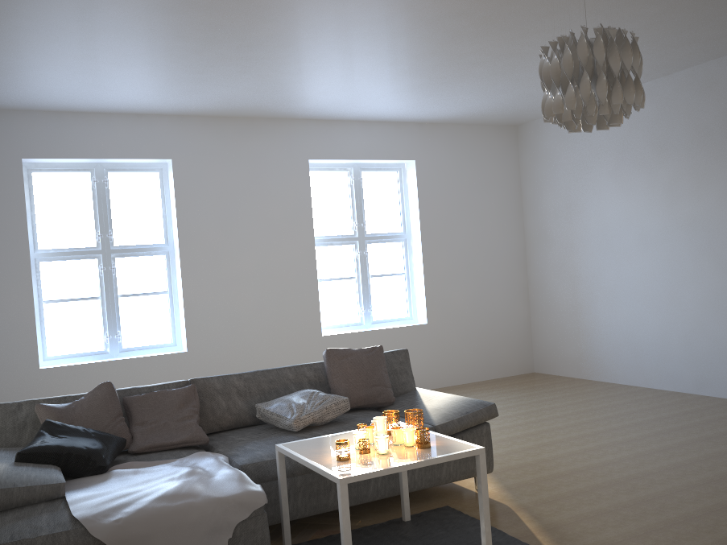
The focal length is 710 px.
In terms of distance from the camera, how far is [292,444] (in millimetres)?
3284

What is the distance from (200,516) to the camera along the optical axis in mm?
2765

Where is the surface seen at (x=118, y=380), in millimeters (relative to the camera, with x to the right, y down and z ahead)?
(-2085, 919, 6055)

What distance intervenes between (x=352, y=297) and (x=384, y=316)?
428 mm

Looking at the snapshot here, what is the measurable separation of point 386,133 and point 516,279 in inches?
87.2

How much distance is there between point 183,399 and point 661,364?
453cm

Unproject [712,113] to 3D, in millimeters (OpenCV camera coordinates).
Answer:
(2868, -1301, 5900)

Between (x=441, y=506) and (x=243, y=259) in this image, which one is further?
(x=243, y=259)

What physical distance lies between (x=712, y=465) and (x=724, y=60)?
3381 mm

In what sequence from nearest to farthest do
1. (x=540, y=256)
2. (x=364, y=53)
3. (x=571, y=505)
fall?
(x=571, y=505) < (x=364, y=53) < (x=540, y=256)

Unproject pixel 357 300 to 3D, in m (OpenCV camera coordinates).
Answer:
(-0.07, 0.29, 7.38)

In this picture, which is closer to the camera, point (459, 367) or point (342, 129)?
point (342, 129)

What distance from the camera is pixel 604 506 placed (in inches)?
141

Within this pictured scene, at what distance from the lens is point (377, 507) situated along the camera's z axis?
3.84 metres

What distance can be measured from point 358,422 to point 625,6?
300 centimetres

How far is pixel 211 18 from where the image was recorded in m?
4.12

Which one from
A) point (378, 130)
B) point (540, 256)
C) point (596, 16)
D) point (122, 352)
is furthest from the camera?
point (540, 256)

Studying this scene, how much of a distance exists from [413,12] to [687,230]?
11.0 ft

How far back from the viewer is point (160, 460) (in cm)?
339

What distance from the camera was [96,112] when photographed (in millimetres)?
6028

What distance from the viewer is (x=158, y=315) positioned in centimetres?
647

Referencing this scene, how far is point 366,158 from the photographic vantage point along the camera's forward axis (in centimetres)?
721

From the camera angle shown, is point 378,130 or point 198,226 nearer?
point 198,226
